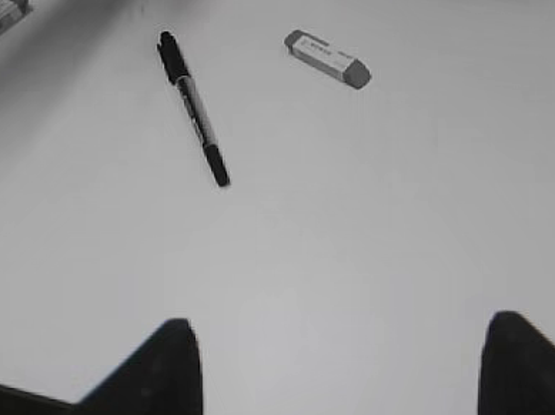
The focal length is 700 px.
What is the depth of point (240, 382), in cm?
35.8
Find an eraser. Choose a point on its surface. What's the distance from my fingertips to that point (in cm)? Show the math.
Where the fingertips would meet: pixel (342, 371), depth ≈ 12.1 cm
Eraser: pixel (304, 44), depth ≈ 47.1 cm
Forward = object depth − fingertip depth = 47.1 − 12.1 = 35.0 cm
Right of the fingertips ≈ -2.9 cm
Down from the fingertips ≈ -14.6 cm
Distance = √(forward² + right² + down²) = √(35.0² + (-2.9)² + (-14.6)²) = 38.0 cm
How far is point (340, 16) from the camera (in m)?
0.498
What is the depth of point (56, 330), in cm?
38.1
